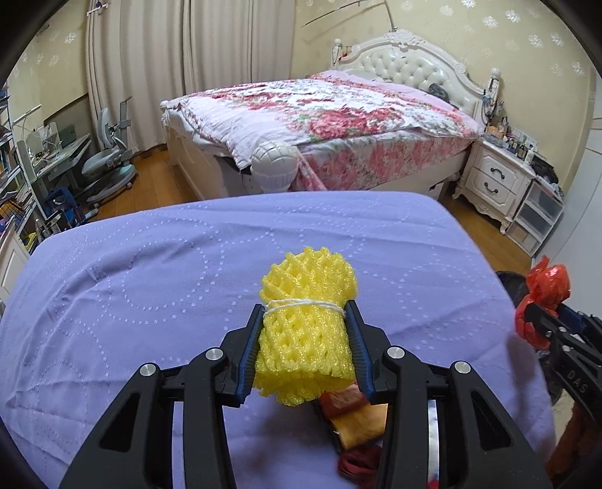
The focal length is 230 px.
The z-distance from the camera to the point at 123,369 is 125 mm.
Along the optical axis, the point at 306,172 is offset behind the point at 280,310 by 368 mm.
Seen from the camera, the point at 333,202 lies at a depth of 280 mm.
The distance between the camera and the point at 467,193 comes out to 1406 mm.
